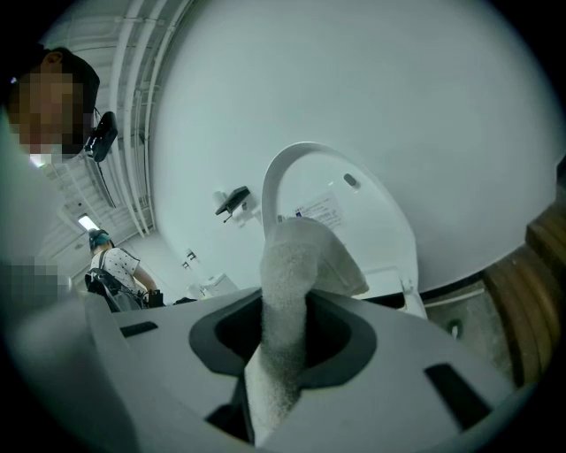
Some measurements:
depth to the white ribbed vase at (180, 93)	not in frame
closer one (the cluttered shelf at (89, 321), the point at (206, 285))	cluttered shelf not visible
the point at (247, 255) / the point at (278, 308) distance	1.050 meters
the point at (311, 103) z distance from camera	0.396 meters
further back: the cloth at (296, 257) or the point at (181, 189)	the point at (181, 189)
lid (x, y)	(358, 217)
